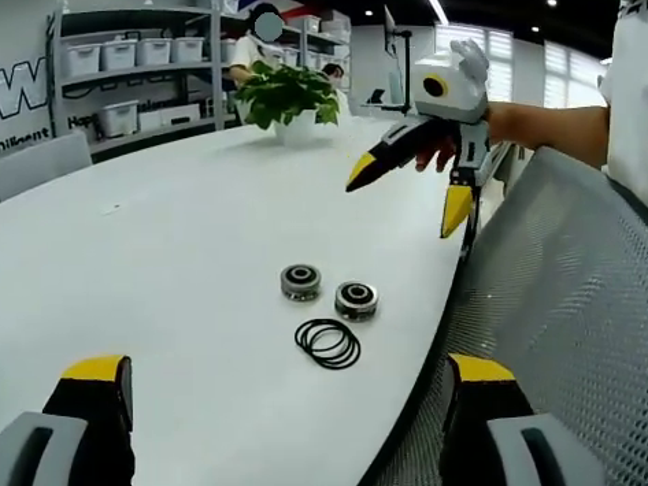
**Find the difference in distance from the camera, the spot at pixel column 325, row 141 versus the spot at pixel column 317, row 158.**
8 inches farther.

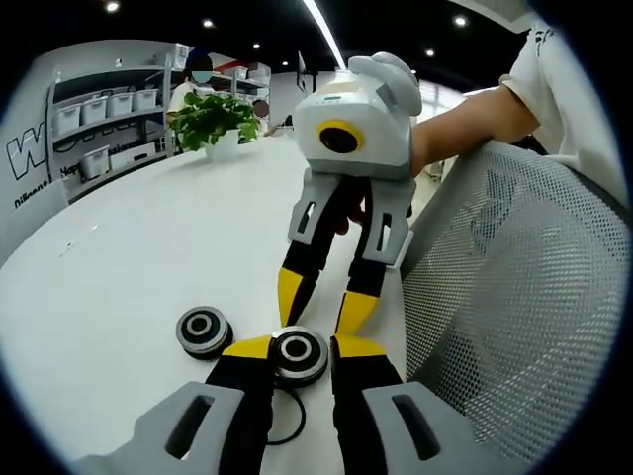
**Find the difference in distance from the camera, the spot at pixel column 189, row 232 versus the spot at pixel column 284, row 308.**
5 inches farther.

